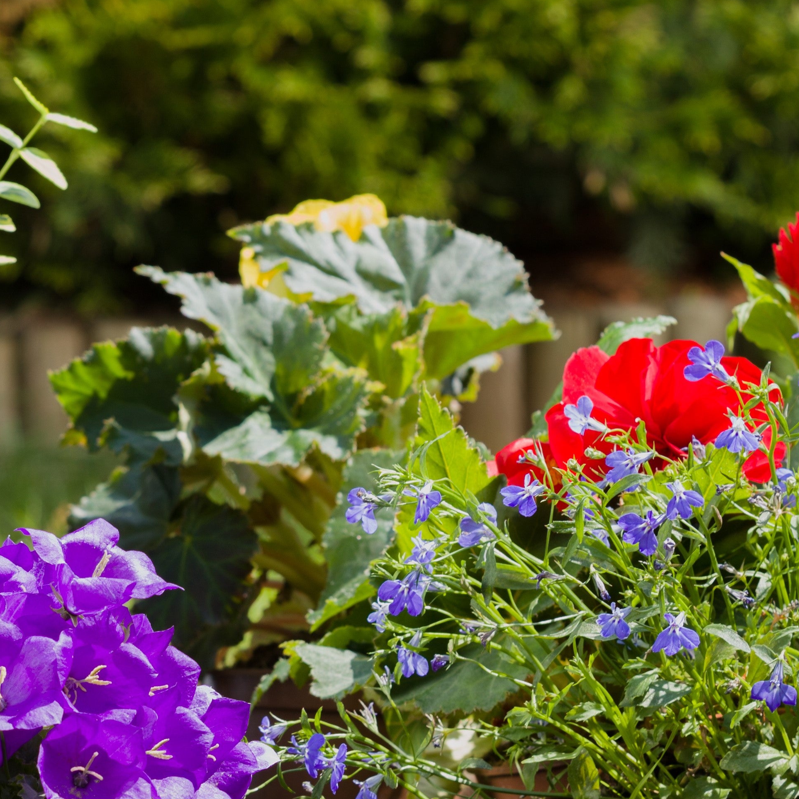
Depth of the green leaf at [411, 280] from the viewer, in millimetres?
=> 1111
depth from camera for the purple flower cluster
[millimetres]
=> 825
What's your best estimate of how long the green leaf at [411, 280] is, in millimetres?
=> 157
